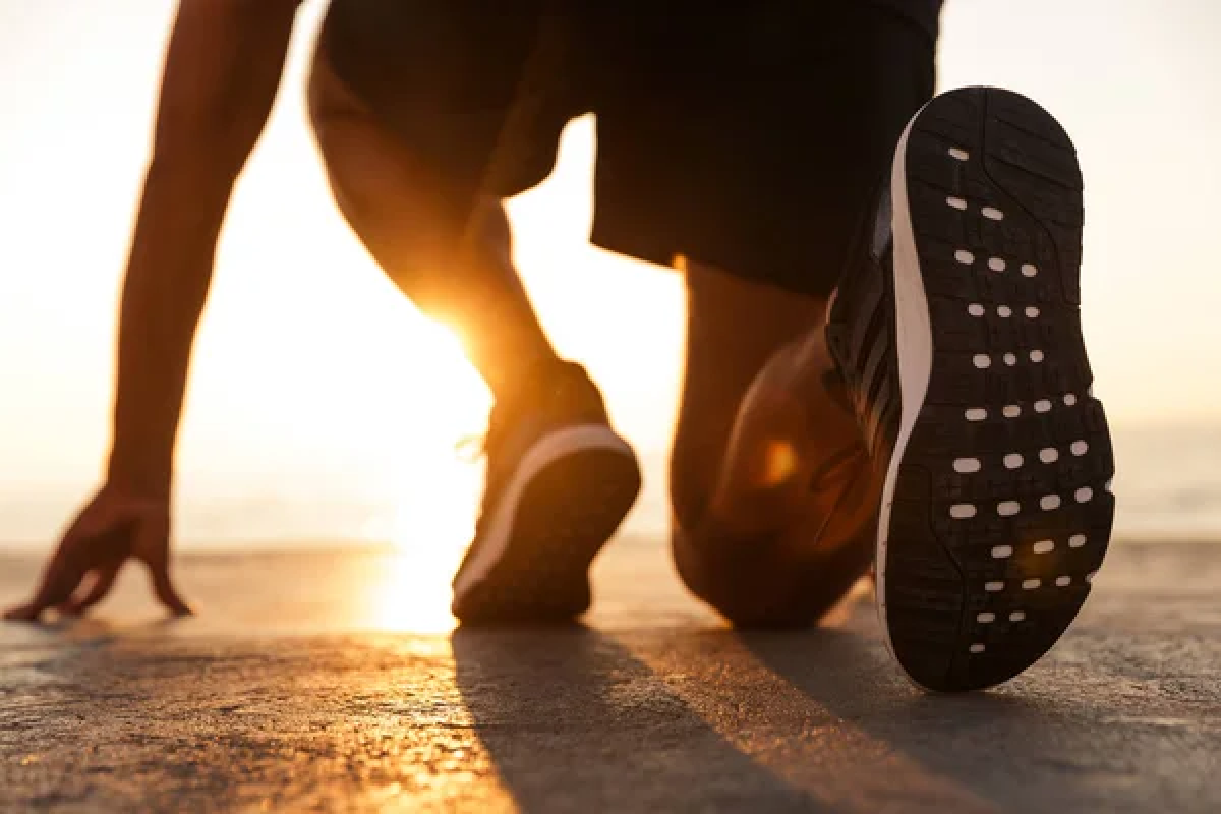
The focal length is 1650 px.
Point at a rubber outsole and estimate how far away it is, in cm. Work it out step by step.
Location: (992, 401)
Endpoints: (983, 686), (1000, 92)
Size in pixels = √((1000 − 983)² + (686 − 92)²) = 594 px
True size ≈ 28.9 cm
Depth = focal length × true size / size in pixels = 1650 × 28.9 / 594 = 80.3 cm
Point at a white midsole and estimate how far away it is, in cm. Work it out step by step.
Location: (908, 353)
Endpoints: (900, 666), (920, 108)
Size in pixels = √((920 − 900)² + (666 − 108)²) = 558 px
True size ≈ 27.6 cm
Depth = focal length × true size / size in pixels = 1650 × 27.6 / 558 = 81.6 cm
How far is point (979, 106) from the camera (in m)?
0.85
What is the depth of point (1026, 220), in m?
0.83
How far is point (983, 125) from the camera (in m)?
0.84
